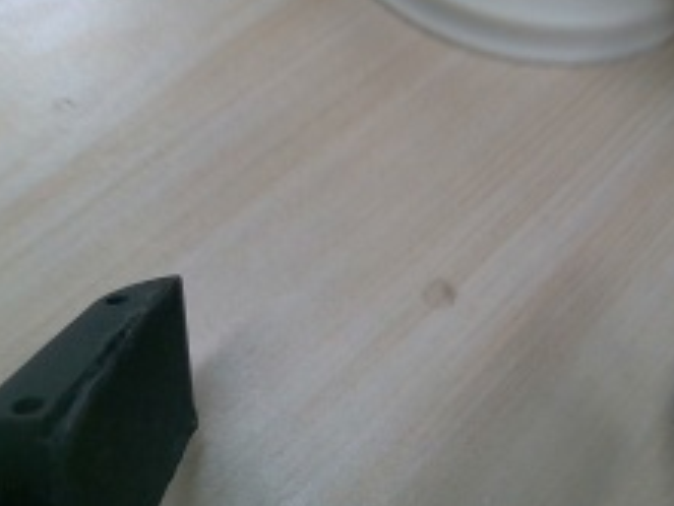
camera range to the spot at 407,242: 13 cm
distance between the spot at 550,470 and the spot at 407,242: 5 cm
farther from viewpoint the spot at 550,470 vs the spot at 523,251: the spot at 523,251
